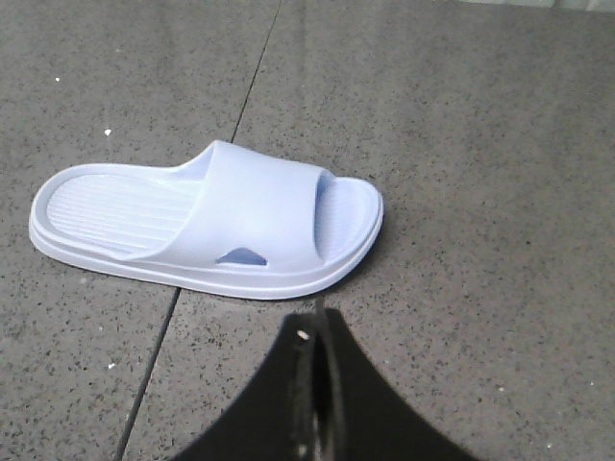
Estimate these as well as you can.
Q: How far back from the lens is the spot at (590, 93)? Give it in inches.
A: 18.7 in
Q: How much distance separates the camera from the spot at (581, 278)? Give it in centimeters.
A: 32.2 cm
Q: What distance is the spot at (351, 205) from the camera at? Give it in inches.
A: 12.9 in
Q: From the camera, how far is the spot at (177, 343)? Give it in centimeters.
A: 28.2 cm
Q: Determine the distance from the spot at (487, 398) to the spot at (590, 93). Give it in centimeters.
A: 35.7 cm
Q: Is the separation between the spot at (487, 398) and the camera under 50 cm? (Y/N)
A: Y
